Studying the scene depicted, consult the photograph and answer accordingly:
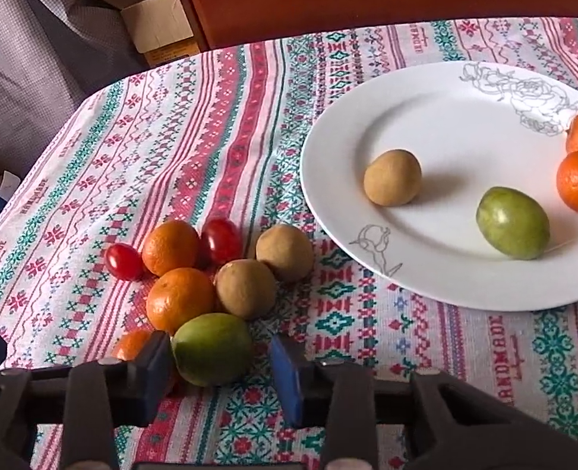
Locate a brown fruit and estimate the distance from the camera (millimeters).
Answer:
(392,177), 207 millimeters

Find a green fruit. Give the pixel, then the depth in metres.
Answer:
[212, 349], 0.162 metres

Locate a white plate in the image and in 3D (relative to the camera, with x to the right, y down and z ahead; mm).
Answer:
(318, 170), at (17, -35, 240)

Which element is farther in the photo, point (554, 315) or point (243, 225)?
point (243, 225)

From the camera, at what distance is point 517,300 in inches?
6.30

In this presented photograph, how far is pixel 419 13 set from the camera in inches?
13.83

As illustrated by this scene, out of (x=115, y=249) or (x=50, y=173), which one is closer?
(x=115, y=249)

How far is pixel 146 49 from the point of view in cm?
54.2

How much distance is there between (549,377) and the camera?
146 mm

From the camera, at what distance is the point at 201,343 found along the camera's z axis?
0.163 m

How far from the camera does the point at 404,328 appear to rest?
176 mm

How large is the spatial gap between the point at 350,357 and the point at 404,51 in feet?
0.888

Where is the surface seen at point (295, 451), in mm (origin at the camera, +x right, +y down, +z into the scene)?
(5, 80, 150)

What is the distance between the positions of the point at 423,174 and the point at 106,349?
0.190 metres

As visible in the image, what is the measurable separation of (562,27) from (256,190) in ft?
1.040

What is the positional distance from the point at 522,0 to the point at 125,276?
0.394m

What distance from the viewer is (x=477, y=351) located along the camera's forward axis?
0.160 m

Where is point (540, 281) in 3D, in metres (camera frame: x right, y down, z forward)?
(0.107, 0.019, 0.164)

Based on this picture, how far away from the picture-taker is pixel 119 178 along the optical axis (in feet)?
1.024

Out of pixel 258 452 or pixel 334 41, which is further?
pixel 334 41
